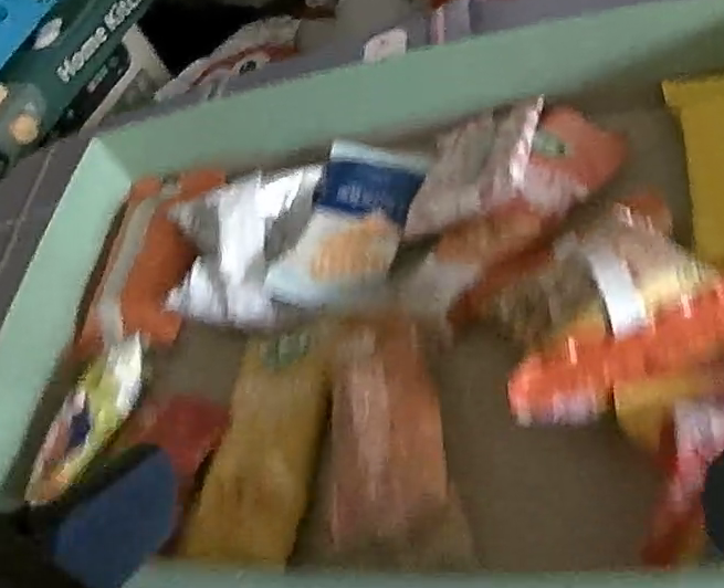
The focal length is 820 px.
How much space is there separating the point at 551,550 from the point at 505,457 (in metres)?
0.04

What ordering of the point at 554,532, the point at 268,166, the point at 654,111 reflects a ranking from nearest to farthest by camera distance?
the point at 554,532
the point at 654,111
the point at 268,166

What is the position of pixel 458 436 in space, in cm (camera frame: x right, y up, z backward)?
(3.5, -5.3, -30.2)

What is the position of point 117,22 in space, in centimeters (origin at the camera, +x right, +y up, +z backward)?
(-29.0, 31.1, -89.3)

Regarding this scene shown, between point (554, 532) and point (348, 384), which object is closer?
point (554, 532)

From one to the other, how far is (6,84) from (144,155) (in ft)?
1.64

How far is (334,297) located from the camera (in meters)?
0.34

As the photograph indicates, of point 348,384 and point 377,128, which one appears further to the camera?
point 377,128

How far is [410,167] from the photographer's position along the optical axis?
38.8 centimetres

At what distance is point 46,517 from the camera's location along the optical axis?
0.313ft

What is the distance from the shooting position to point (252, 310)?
359 mm

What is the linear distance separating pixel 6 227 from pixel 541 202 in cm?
40.5

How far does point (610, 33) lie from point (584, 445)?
0.18 metres

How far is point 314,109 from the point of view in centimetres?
40.2

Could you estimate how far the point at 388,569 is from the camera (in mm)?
258

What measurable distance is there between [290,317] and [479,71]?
0.459 ft

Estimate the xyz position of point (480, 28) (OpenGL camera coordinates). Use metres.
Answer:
(0.067, 0.153, -0.452)

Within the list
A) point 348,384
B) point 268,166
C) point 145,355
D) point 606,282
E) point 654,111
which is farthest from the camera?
point 268,166

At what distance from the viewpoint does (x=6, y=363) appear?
0.38 metres

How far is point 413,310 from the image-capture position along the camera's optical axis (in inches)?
12.18

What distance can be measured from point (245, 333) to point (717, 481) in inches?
11.23

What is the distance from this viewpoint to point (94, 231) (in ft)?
1.45
